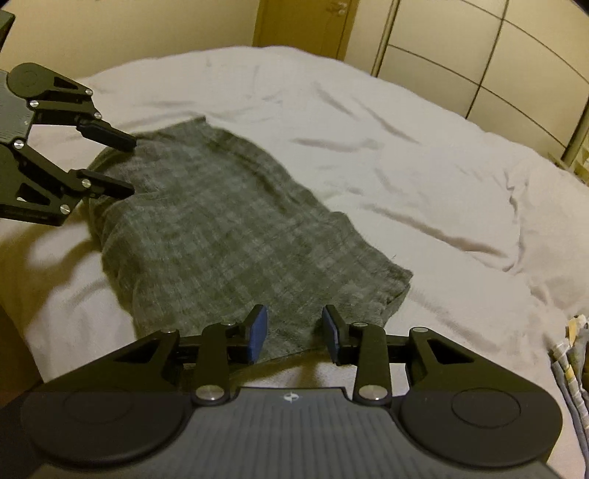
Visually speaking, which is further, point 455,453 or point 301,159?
point 301,159

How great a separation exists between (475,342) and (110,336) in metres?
0.281

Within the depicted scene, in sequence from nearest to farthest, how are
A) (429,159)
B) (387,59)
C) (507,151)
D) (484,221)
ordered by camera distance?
(484,221), (429,159), (507,151), (387,59)

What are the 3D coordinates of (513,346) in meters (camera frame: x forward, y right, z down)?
(0.192, 0.211, 0.092)

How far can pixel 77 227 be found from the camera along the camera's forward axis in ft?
0.623

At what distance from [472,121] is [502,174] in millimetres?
1391

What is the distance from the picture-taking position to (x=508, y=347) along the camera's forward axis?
19.0cm

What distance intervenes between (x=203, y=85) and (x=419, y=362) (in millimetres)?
617

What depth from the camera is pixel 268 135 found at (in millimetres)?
368

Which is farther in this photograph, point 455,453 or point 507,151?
point 507,151

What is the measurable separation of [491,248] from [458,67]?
1.784 m

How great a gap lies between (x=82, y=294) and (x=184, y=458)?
0.179 meters

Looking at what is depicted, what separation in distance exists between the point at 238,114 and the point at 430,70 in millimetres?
1747

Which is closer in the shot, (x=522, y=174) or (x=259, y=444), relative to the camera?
(x=259, y=444)

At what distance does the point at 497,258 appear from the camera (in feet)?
0.933

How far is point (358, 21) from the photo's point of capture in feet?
4.660

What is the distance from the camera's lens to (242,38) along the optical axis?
1.816m

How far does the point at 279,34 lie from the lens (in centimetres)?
174.4

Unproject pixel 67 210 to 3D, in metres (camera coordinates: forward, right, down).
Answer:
(0.149, -0.172, -0.031)

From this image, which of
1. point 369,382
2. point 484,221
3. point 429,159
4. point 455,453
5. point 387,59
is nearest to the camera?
point 455,453

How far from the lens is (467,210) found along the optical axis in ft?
1.128

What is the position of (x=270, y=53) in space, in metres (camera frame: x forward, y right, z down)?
(0.757, -0.092, -0.678)

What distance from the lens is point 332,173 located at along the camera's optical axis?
0.331m
